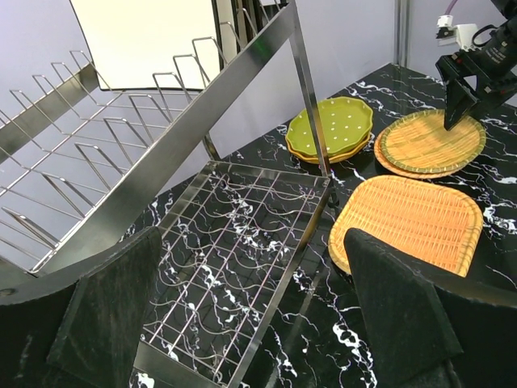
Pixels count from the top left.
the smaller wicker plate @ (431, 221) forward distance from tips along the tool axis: 0.213 m
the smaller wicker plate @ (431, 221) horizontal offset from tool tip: right 0.275 m
